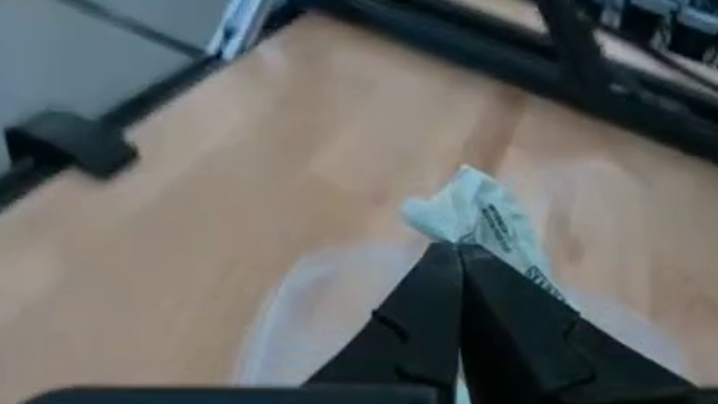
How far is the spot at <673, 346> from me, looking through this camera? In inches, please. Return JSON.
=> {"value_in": 10.3}
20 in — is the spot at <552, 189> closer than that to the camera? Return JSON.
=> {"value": true}
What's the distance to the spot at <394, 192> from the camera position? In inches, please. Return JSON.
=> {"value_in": 12.1}
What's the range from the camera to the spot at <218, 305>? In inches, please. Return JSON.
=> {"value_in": 9.4}
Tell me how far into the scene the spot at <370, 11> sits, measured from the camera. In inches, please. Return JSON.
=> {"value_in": 17.3}
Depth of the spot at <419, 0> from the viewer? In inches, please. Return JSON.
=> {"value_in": 17.8}
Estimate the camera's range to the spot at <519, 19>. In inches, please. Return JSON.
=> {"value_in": 18.7}
